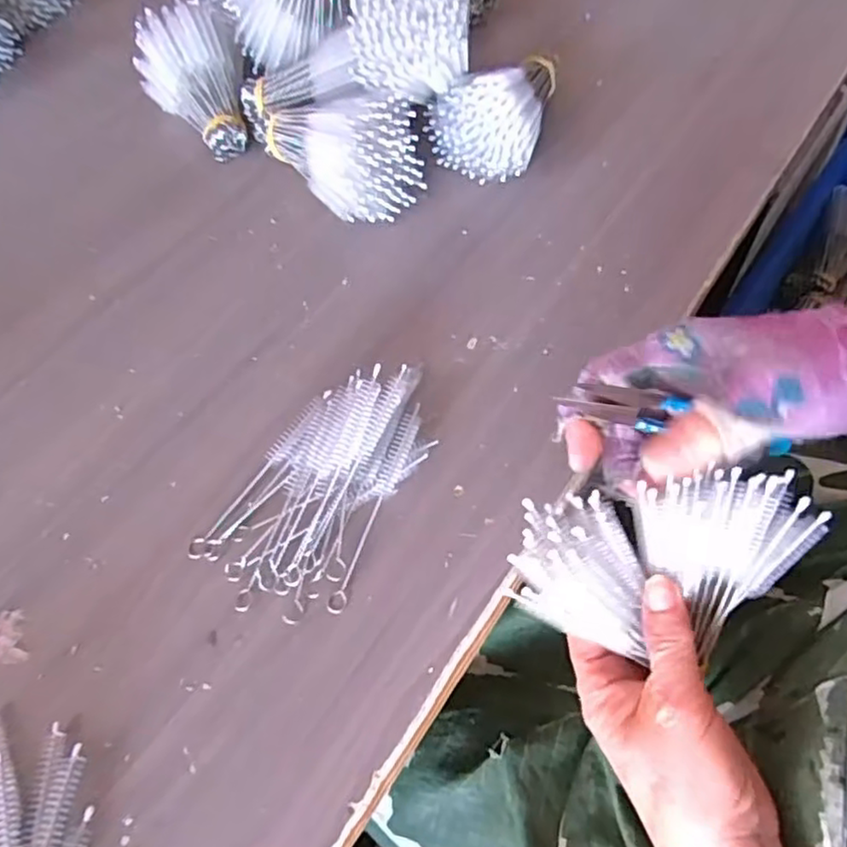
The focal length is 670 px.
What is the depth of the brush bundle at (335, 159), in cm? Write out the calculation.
Edges: (265, 151), (420, 152)
True size ≈ 10.7 cm
Apparent size = √((420 - 265)² + (152 - 151)²) = 155 px
Distance = focal length · true size / apparent size = 670 · 10.7 / 155 = 46.3 cm
